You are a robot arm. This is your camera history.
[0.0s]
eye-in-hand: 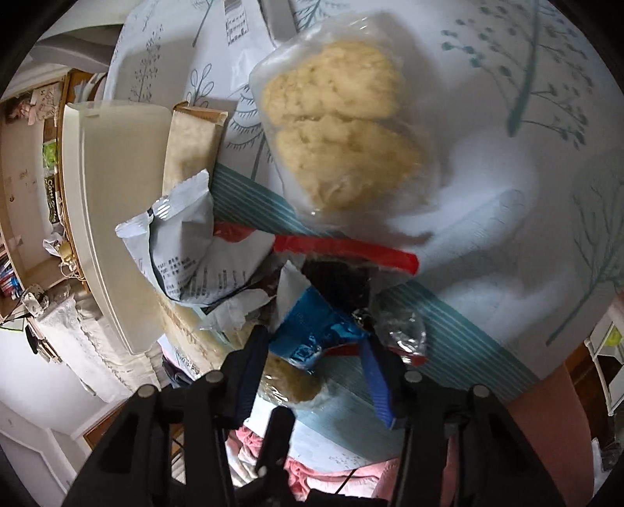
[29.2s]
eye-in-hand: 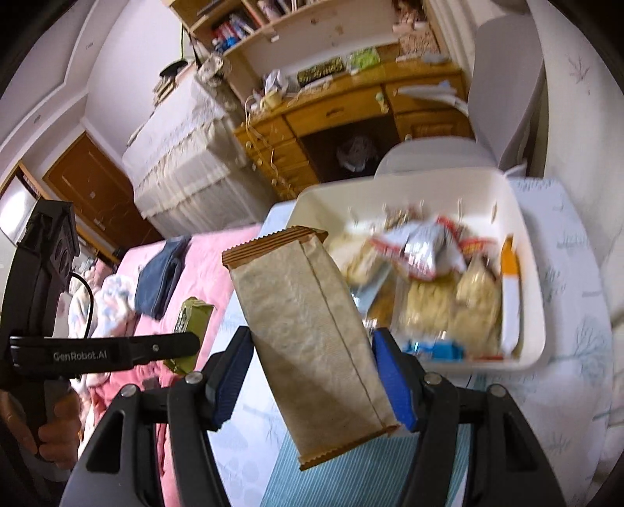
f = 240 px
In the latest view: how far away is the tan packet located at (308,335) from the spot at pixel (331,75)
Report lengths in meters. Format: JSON {"value_m": 1.302}
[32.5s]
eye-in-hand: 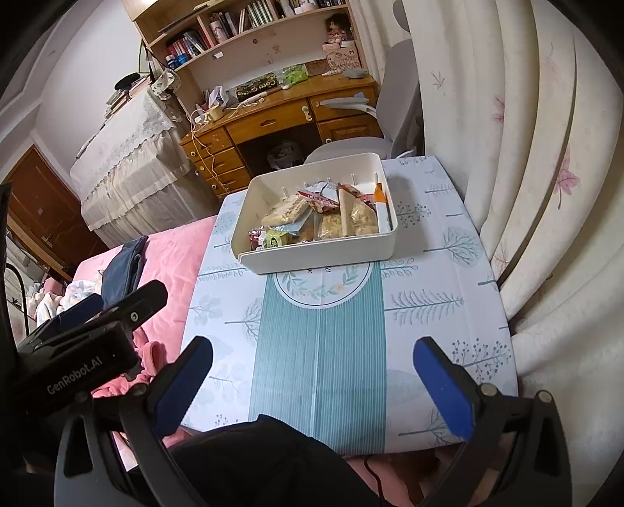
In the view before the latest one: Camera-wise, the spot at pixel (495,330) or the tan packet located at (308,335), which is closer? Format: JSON {"value": "tan packet located at (308,335)"}
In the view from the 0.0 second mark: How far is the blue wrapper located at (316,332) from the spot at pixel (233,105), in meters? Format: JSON {"value_m": 0.145}
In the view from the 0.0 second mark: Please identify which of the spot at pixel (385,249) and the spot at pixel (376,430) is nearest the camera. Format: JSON {"value": "spot at pixel (385,249)"}
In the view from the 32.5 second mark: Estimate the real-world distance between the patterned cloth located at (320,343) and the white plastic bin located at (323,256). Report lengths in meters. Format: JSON {"value_m": 0.153}
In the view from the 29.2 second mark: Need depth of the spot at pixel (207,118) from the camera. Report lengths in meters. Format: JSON {"value_m": 1.106}
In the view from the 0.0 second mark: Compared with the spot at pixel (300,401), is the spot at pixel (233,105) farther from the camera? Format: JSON {"value": false}
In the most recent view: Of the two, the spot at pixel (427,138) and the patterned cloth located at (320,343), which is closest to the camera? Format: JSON {"value": "patterned cloth located at (320,343)"}
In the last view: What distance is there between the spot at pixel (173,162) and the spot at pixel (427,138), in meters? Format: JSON {"value_m": 1.445}
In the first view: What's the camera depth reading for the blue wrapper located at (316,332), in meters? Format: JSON {"value_m": 0.111}
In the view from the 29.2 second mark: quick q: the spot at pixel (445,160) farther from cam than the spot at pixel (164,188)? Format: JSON {"value": false}
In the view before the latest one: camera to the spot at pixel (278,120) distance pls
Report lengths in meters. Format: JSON {"value_m": 0.990}
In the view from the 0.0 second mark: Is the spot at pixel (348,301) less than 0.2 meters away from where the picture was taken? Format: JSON {"value": true}
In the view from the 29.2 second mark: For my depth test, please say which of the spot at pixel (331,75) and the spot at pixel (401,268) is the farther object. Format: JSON {"value": "spot at pixel (331,75)"}
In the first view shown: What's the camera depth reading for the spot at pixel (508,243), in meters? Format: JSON {"value_m": 0.085}
